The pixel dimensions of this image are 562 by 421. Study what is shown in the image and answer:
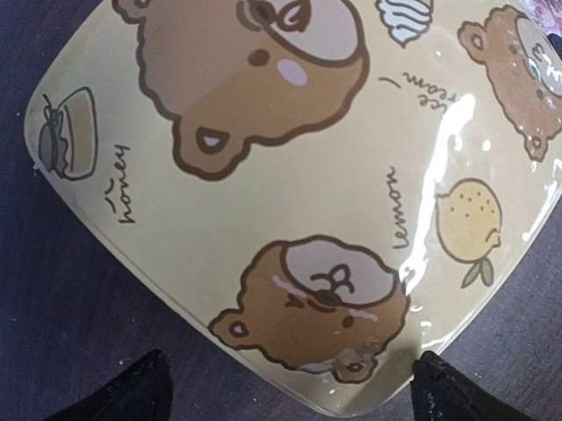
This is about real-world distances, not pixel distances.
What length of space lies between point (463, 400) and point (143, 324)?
0.164 m

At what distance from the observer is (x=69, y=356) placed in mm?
158

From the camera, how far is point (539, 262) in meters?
0.151

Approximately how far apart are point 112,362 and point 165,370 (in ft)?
0.343

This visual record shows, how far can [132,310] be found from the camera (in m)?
0.153

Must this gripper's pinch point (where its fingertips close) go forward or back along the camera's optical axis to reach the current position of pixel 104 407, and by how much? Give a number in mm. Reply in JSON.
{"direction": "back", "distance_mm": 39}

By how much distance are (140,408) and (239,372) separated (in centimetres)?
9.2

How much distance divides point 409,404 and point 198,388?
5.46 inches

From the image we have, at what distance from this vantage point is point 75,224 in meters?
0.149

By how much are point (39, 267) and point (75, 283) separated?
3.6 centimetres

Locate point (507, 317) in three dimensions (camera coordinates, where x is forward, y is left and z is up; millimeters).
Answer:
(154, -148, -66)

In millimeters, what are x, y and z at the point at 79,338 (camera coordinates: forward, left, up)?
(156, 143, -81)

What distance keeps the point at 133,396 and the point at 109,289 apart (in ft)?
0.348

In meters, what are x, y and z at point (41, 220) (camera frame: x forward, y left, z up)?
(0.148, 0.163, -0.001)

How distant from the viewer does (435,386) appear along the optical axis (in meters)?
0.075

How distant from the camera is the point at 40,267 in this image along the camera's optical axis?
0.497 feet

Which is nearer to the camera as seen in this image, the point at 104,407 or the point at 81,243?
the point at 104,407

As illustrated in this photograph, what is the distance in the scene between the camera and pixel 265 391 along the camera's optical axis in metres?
0.158

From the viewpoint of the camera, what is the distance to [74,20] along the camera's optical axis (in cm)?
13.5

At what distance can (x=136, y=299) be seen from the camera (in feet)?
0.501

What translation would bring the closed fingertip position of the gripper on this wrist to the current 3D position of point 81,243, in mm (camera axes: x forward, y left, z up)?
(57, 127, 39)
